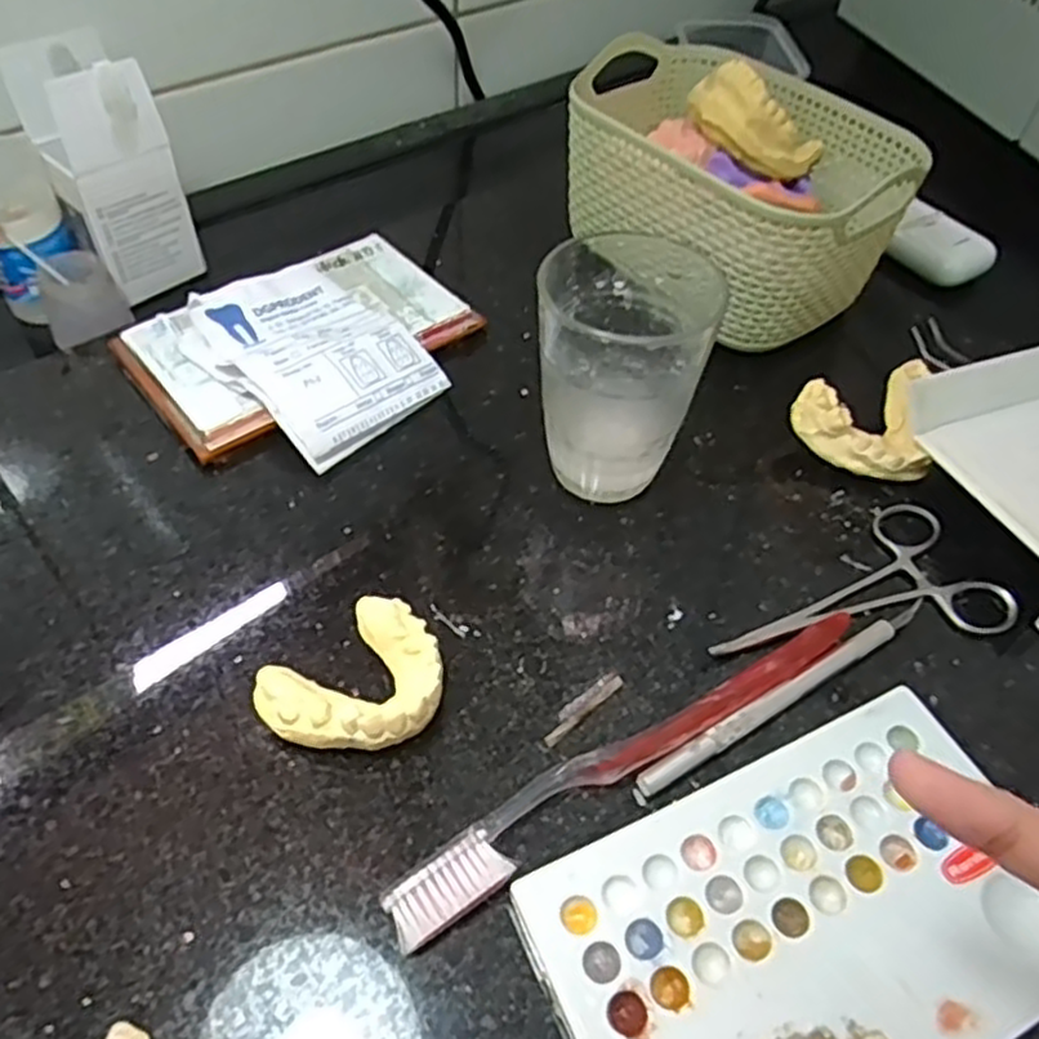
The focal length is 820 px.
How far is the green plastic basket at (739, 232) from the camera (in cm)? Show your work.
Opposite edges: (569, 87), (887, 246)
True size across the line of sight ≈ 18.6 cm
Size in pixels = √((887 - 569)² + (246 - 87)²) = 356 px
Depth = focal length × true size / size in pixels = 820 × 18.6 / 356 = 42.8 cm
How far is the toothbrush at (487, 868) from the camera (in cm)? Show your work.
Opposite edges: (397, 943), (849, 616)
True size across the line of sight ≈ 18.6 cm
Size in pixels = √((849 - 397)² + (943 - 616)²) = 558 px
Depth = focal length × true size / size in pixels = 820 × 18.6 / 558 = 27.3 cm
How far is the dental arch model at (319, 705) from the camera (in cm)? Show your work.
Opposite edges: (255, 674), (443, 674)
True size across the line of sight ≈ 6.4 cm
Size in pixels = 443 - 255 = 188 px
Depth = focal length × true size / size in pixels = 820 × 6.4 / 188 = 27.9 cm
